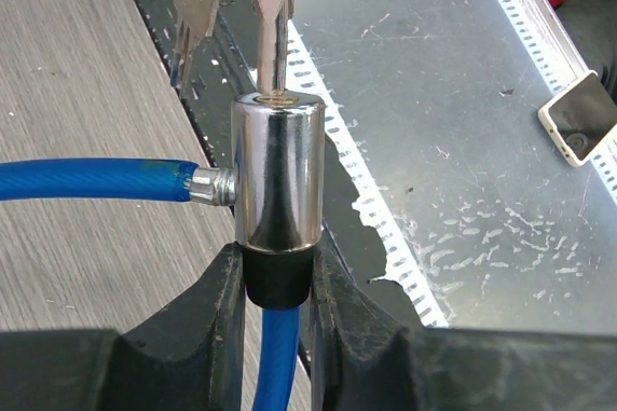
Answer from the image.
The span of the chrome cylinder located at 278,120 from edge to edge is 2.2 cm.
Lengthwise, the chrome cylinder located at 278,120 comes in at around 4.1 cm.
